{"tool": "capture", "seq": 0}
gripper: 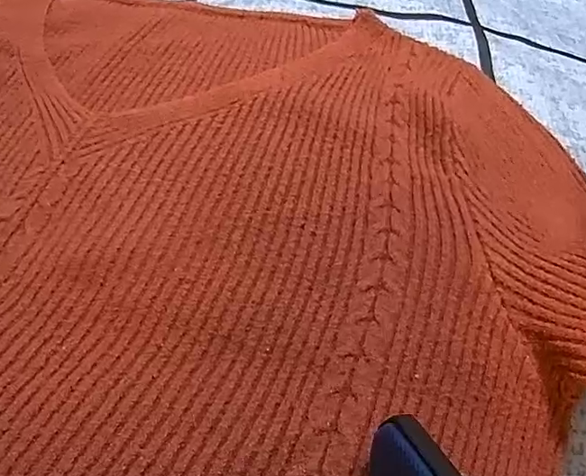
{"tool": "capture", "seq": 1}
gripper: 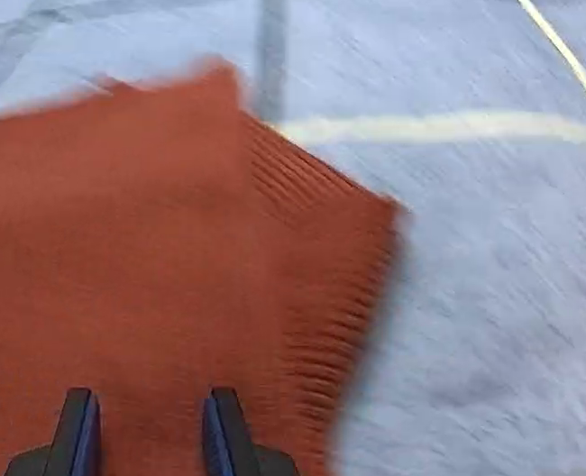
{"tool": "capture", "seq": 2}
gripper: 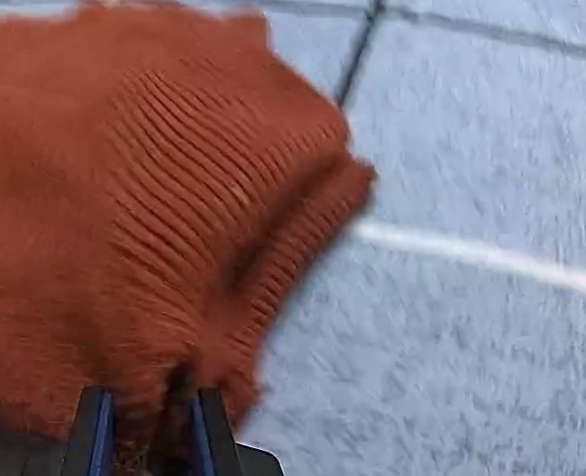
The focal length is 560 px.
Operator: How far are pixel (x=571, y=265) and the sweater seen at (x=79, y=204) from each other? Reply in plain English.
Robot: Straight line: 16 centimeters.
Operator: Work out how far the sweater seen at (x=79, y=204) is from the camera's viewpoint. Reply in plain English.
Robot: The sweater seen at (x=79, y=204) sits about 14 centimeters away.
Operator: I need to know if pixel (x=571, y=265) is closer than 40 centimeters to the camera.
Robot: yes
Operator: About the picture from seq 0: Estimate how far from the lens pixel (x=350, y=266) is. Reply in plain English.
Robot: The depth is 17 centimeters.
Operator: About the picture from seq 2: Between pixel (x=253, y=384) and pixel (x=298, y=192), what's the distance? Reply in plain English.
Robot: 6 centimeters or so.
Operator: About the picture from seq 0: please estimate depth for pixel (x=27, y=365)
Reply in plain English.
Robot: 13 centimeters, roughly.
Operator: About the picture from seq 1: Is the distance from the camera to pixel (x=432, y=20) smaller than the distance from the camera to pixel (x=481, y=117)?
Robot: no
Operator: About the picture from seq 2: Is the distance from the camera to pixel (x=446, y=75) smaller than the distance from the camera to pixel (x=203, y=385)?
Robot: no
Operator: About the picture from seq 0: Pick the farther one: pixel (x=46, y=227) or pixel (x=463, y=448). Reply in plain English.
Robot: The more distant is pixel (x=46, y=227).
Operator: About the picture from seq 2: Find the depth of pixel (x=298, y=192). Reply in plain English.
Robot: 17 centimeters or so.
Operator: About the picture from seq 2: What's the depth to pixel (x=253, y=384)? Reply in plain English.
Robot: Close to 14 centimeters.
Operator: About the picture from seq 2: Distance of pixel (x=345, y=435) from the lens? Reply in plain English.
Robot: The camera is 14 centimeters from pixel (x=345, y=435).
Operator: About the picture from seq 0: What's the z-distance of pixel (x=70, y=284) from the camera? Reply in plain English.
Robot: Maybe 15 centimeters.
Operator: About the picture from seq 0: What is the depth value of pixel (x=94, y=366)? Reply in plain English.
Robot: Roughly 13 centimeters from the viewpoint.
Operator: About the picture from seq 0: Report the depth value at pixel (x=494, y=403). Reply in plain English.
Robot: Roughly 14 centimeters.
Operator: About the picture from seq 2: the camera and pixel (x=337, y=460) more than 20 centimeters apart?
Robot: no
